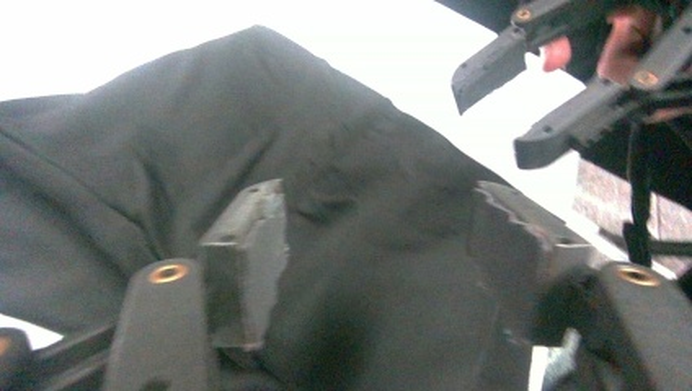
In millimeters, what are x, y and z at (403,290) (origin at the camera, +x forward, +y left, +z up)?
(171, -28, -46)

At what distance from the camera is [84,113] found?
18.7 cm

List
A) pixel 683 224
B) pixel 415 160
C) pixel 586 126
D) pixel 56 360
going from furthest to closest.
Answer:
pixel 683 224 > pixel 415 160 > pixel 586 126 > pixel 56 360

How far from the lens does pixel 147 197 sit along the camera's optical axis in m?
0.17

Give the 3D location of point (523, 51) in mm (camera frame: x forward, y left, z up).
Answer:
(173, -87, 71)

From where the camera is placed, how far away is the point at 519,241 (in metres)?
0.07

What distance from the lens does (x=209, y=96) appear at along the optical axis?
215 mm

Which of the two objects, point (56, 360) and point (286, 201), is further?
point (286, 201)

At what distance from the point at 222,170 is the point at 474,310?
5.73 inches

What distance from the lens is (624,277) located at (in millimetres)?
60

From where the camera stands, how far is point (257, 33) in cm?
26.2

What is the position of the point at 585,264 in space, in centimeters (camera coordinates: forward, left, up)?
(6.6, -4.5, -1.3)

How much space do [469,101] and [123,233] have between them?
6.83 inches

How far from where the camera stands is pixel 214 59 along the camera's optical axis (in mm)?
236

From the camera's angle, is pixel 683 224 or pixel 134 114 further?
pixel 683 224

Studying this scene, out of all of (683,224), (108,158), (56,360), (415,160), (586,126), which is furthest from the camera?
(683,224)

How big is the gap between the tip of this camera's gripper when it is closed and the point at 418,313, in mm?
80

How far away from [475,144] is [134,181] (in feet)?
0.72

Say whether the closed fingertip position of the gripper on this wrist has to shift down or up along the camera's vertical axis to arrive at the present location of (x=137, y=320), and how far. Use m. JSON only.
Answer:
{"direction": "down", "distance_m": 0.021}

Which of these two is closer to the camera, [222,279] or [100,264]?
[222,279]

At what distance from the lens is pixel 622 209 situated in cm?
121.6

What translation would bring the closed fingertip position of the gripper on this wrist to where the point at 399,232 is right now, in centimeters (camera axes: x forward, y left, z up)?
(7.6, -1.8, -1.7)

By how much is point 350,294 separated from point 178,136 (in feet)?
0.41

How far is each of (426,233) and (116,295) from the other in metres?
0.14

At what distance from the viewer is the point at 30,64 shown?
0.20m

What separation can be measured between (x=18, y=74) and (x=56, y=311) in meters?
0.14

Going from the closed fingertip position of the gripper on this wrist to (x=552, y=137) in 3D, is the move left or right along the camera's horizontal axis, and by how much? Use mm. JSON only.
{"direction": "right", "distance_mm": 70}
